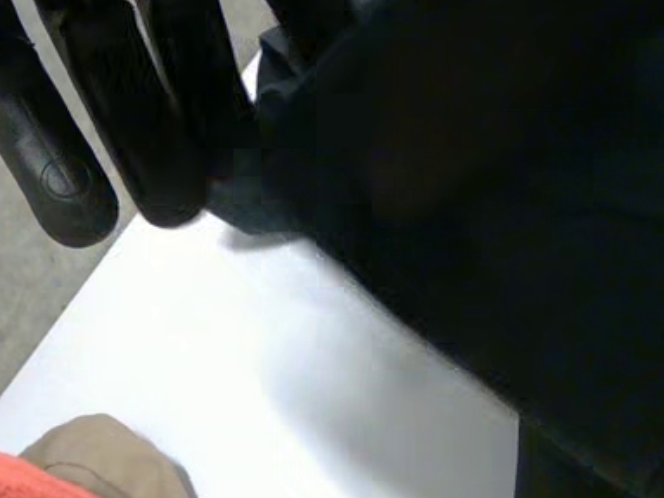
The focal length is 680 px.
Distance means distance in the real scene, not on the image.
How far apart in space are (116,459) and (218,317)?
0.088 m

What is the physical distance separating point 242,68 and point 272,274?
13.38 inches

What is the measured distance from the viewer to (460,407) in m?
0.189

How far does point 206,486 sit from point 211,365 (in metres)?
0.063

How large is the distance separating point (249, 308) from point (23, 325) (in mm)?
327

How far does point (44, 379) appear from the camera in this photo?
475 mm

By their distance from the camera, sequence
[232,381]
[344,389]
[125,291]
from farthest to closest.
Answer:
1. [125,291]
2. [232,381]
3. [344,389]

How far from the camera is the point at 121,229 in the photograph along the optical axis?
566 millimetres

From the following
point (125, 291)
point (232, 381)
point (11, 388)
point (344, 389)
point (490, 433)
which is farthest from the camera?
point (11, 388)

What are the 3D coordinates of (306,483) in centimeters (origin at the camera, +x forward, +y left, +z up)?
(21.1, 0.8, -7.3)

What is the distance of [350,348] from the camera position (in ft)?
0.775

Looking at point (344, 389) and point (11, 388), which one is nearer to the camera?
point (344, 389)

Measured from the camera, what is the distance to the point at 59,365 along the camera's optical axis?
466 mm

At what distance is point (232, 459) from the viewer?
0.246 m

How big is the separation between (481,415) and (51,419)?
32.0cm

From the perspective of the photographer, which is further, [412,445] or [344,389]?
[344,389]

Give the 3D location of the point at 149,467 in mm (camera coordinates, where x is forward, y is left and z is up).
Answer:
(250, 69, -82)

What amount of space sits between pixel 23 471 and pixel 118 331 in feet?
0.729

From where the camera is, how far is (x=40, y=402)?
450mm

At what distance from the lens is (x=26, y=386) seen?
0.503 m

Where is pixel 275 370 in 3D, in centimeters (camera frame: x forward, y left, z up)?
(26.0, 2.2, -4.7)

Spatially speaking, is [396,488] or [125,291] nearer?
[396,488]

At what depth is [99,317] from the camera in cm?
46.6
